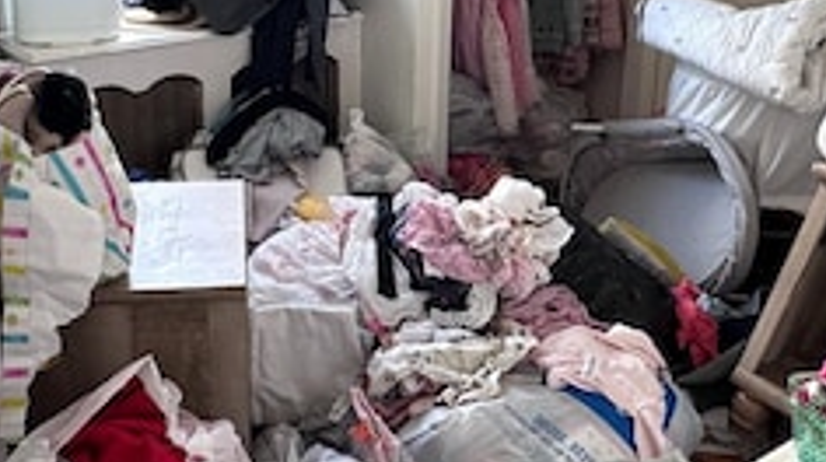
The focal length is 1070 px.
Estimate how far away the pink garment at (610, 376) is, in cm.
203.5
